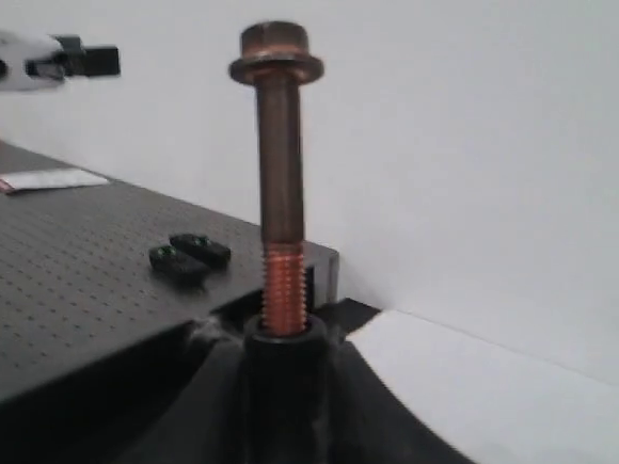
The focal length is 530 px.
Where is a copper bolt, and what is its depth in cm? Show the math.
Position in the image: (275, 63)
Endpoints: (276, 21), (276, 335)
Size in pixels = 335 − 21 = 314 px
True size ≈ 6.1 cm
Distance from the camera = focal length × true size ÷ size in pixels = 530 × 6.1 ÷ 314 = 10.3 cm
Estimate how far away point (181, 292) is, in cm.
60.2
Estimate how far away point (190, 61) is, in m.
0.83
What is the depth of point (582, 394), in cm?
55.4
